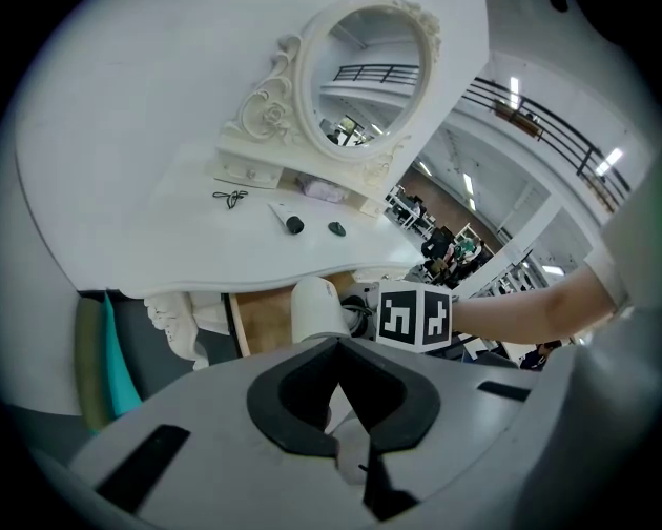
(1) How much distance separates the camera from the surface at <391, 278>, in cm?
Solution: Around 67.0 cm
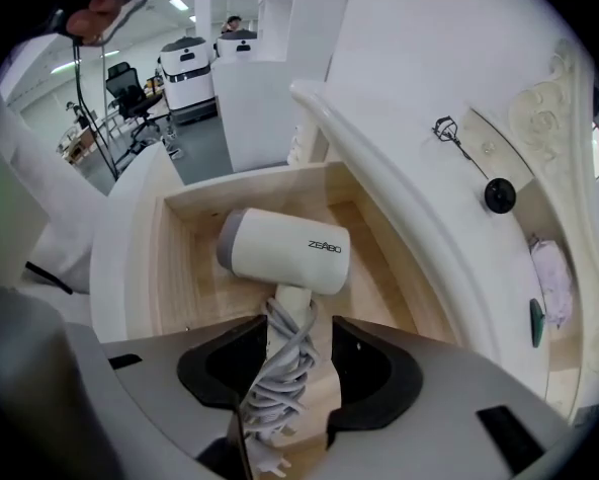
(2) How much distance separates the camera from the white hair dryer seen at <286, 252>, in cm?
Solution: Around 12.5 cm
